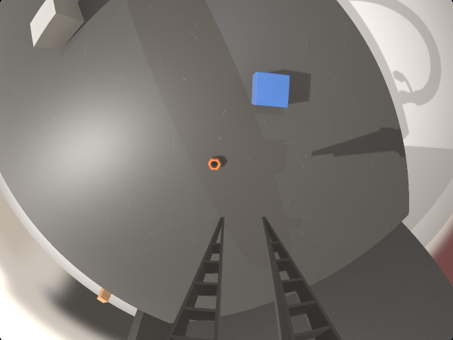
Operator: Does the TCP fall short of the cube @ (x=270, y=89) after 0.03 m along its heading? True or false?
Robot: True.
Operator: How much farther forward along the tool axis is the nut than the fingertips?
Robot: 0.09 m.
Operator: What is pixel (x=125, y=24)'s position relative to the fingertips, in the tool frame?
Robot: Left 0.13 m, up 0.19 m and forward 0.09 m.
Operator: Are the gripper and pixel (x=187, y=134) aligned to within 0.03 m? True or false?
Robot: False.
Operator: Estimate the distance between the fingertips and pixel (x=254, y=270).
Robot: 0.23 m.
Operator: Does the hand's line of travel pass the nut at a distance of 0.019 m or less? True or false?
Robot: False.
